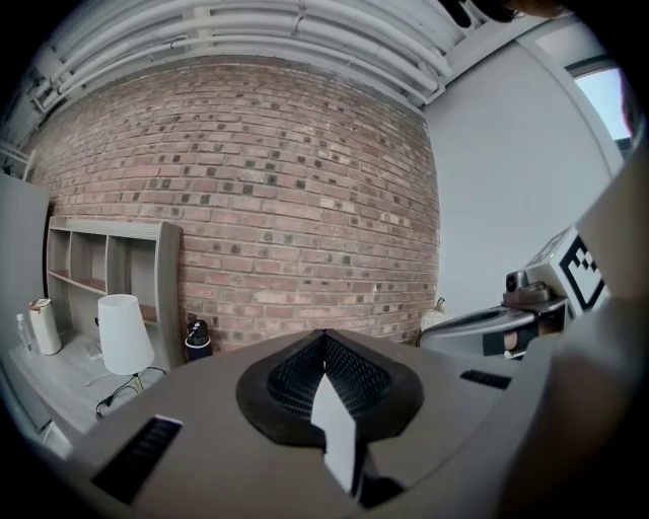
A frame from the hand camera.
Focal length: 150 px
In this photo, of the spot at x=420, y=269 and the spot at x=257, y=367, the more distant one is the spot at x=420, y=269.
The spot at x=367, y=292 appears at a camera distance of 69.7 cm.
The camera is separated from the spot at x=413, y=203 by 79.2 cm.
